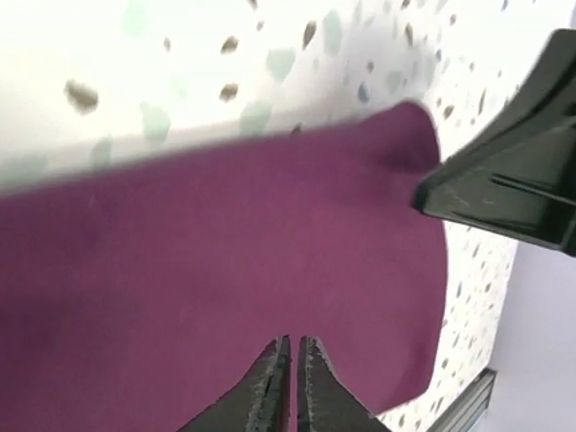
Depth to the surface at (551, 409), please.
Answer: ~80.2 centimetres.
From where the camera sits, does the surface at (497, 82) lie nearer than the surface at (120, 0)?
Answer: No.
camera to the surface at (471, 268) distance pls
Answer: ~60.8 centimetres.
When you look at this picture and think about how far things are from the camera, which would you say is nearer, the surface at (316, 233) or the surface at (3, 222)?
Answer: The surface at (3, 222).
